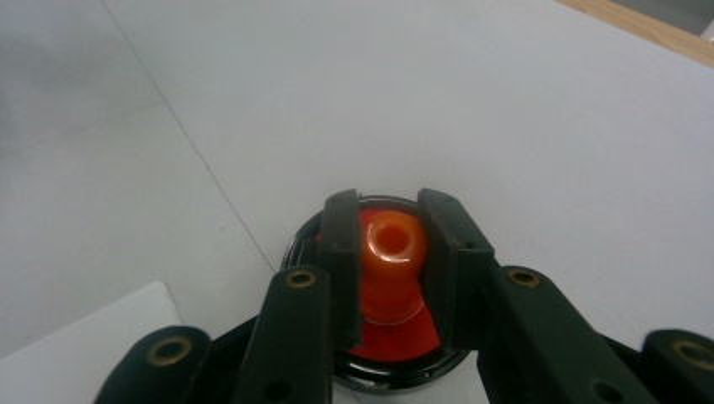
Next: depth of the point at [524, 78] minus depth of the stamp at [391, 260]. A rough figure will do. Behind the stamp at [391, 260], at a greater camera distance, sits the point at [524, 78], by 130 mm.
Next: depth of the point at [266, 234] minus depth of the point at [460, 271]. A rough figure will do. Behind the point at [460, 271], at a greater camera distance, sits the point at [266, 234], by 70 mm.
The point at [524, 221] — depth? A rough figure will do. In this image, the depth of the point at [524, 221] is roughly 153 mm.
